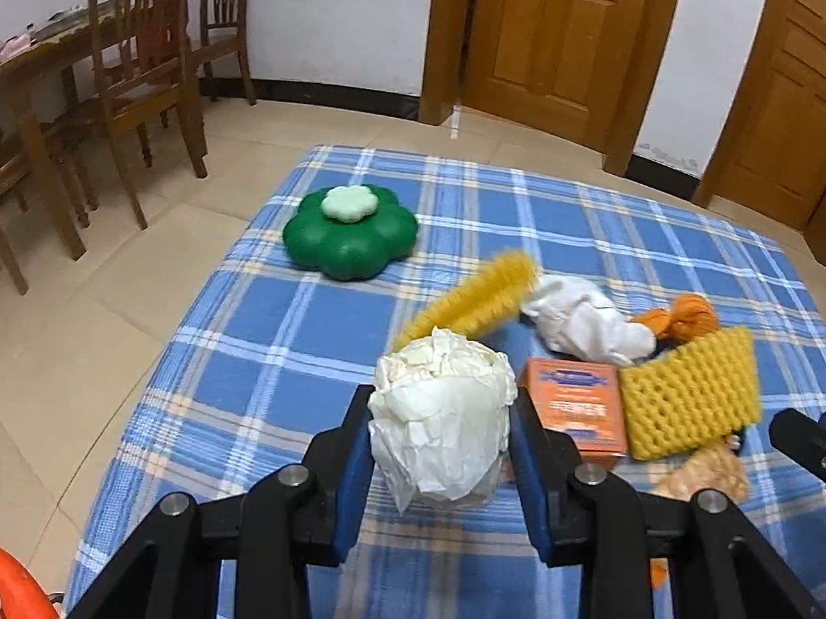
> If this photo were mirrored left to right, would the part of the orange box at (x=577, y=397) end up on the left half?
Yes.
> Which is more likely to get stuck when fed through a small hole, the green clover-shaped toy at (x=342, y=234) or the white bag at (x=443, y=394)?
The green clover-shaped toy.
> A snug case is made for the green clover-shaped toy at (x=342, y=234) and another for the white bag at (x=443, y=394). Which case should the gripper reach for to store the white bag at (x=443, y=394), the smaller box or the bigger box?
The smaller box.
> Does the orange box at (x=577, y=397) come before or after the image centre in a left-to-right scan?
After.
